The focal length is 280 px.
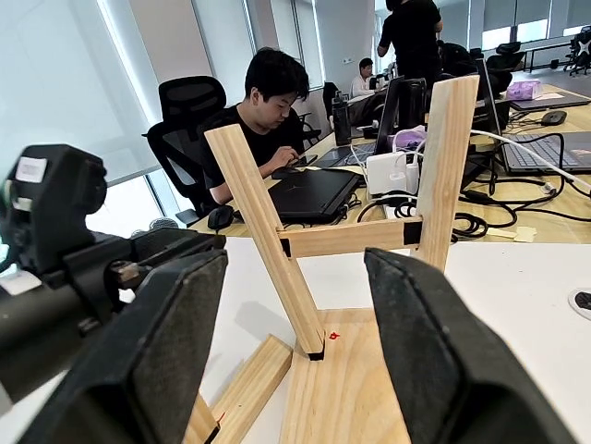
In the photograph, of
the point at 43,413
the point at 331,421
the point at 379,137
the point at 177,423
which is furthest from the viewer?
the point at 379,137

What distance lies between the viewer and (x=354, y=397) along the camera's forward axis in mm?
224

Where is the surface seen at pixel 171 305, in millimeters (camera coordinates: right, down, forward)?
(-28, 15, 64)

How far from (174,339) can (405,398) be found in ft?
0.19

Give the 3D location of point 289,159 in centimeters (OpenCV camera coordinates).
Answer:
(-2.2, -30.7, 109.3)

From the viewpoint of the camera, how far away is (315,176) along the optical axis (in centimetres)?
84.9

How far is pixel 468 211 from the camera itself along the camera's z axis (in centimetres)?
52.1

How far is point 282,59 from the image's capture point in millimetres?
963

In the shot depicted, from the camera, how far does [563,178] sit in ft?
1.76

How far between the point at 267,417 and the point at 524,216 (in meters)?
0.50

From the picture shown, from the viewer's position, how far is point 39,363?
130 mm

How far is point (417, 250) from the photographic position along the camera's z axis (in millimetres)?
223

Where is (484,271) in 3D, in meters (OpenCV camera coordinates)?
(0.242, 0.042, 0.359)

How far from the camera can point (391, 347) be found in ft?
0.26

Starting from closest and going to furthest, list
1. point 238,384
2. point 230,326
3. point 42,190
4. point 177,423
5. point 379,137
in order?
point 177,423
point 42,190
point 238,384
point 230,326
point 379,137

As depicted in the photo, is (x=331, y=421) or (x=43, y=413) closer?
(x=43, y=413)

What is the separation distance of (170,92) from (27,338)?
1296 millimetres

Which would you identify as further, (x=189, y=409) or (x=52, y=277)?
(x=52, y=277)

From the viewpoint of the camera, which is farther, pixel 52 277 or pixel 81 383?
pixel 52 277

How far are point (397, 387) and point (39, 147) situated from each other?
0.20 metres

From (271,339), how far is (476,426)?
260 mm

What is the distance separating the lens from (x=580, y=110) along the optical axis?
3.431 ft
